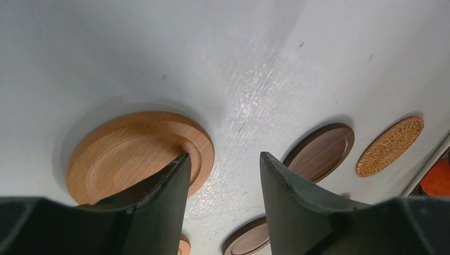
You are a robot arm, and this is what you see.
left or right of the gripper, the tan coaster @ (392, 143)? right
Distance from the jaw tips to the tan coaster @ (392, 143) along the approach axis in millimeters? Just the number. 93
